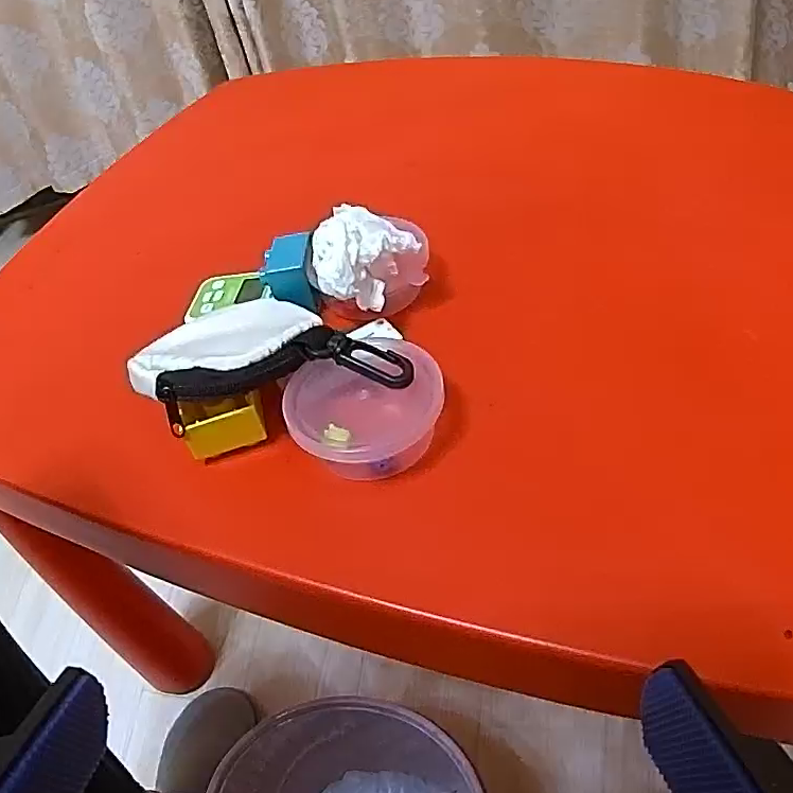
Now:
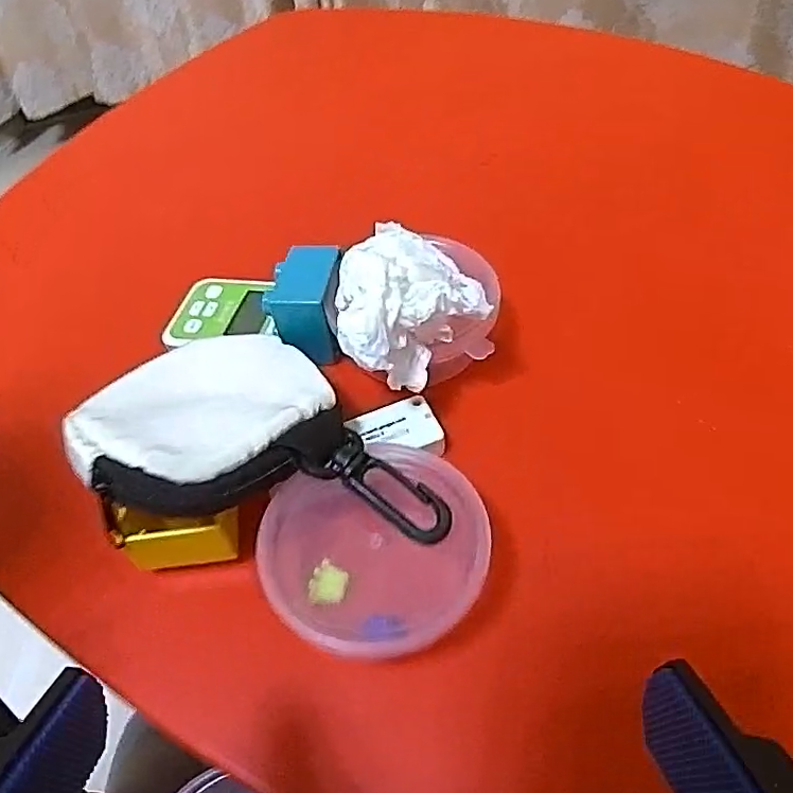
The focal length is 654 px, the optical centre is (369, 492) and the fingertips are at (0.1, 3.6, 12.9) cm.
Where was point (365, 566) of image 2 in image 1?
[360, 410]
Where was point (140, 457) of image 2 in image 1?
[194, 362]
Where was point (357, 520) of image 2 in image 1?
[349, 384]
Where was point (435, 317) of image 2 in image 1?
[383, 255]
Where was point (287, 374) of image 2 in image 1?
[286, 312]
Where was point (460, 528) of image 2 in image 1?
[421, 375]
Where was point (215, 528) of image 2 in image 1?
[251, 409]
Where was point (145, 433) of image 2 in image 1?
[193, 352]
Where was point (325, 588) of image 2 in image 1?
[334, 436]
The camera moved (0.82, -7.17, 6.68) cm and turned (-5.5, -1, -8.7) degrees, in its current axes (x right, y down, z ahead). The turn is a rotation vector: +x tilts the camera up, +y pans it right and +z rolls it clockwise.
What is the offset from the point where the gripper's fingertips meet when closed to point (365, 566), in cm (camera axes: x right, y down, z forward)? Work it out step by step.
Same point in image 1: (360, 410)
Lens distortion: small
Corrected for the turn = (360, 410) rotated by (5.5, 1, 8.7) degrees = (389, 346)
Shift in y = 346 − 566 = -220 px
Pixels from centre = 346 − 492 = -146 px
Depth = (focal length × move down − pixels from centre × move ahead) ÷ shift = (654 × (-7.17) − (-146) × 6.68) ÷ (-220) = (-4689.18 − (-975.28)) ÷ (-220) = -3713.9 ÷ (-220) = 16.9 cm
Right of the camera = (x − centre x) × depth ÷ focal length = (365 − 369) × 16.9 ÷ 654 = -0.1 cm
Down from the camera = (y − centre y) × depth ÷ focal length = (566 − 492) × 16.9 ÷ 654 = 1.9 cm
Offset = (right, down, depth) − fingertips = (-0.1, 1.9, 16.9) − (0.1, 3.6, 12.9) = (-0.2, -1.7, 4.0) cm
Between the fingers? no
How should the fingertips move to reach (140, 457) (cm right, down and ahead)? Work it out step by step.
Same point in image 1: (194, 362)
Lens distortion: small
Corrected for the turn = (194, 362) rotated by (5.5, 1, 8.7) degrees = (229, 271)
Shift in y = 271 − 457 = -186 px
Pixels from centre = 271 − 492 = -221 px
Depth = (focal length × move down − pixels from centre × move ahead) ÷ shift = (654 × (-7.17) − (-221) × 6.68) ÷ (-186) = (-4689.18 − (-1476.28)) ÷ (-186) = -3212.9 ÷ (-186) = 17.3 cm
Right of the camera ≈ -6.4 cm
Down from the camera ≈ -1.0 cm
Offset = (right, down, depth) − fingertips = (-6.4, -1.0, 17.3) − (0.1, 3.6, 12.9) = (-6.5, -4.6, 4.4) cm
Between the fingers? no
